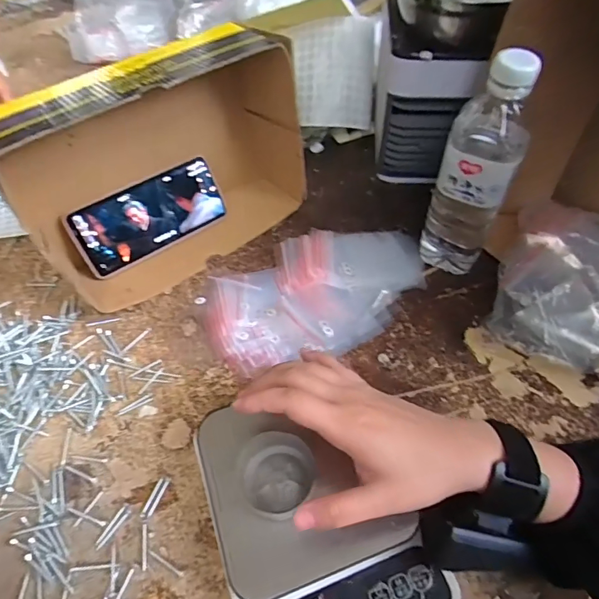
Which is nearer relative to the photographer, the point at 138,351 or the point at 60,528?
the point at 60,528

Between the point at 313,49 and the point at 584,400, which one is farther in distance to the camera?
the point at 313,49

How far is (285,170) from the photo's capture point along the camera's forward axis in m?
0.522

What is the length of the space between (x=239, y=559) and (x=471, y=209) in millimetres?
346

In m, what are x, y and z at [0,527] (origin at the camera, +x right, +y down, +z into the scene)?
(-0.231, 0.176, 0.343)

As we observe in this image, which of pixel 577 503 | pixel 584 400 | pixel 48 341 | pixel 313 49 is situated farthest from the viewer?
pixel 313 49

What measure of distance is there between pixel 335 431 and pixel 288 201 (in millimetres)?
333

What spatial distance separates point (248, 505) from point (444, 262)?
32.4 cm

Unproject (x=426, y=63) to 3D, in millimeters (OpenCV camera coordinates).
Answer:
(129, -240, 453)

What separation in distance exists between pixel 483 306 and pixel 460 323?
0.029 meters

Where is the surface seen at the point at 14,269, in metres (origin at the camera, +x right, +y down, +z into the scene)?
(-0.324, -0.034, 0.506)

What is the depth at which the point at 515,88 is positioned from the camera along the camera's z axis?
0.336 m

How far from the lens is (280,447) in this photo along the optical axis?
0.335 metres

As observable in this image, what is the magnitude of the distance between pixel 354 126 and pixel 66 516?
55.9cm

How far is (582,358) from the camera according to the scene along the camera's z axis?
40.5 cm

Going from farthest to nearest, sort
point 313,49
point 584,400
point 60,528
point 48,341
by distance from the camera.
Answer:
point 313,49 > point 48,341 > point 584,400 > point 60,528

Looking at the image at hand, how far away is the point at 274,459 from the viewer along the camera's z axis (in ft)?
1.120

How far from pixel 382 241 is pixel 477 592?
0.340 m

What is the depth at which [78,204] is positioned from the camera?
1.514ft

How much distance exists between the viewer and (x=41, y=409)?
39.7cm

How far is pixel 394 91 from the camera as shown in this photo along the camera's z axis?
490 mm

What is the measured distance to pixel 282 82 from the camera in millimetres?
442

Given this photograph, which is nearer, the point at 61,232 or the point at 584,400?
the point at 584,400
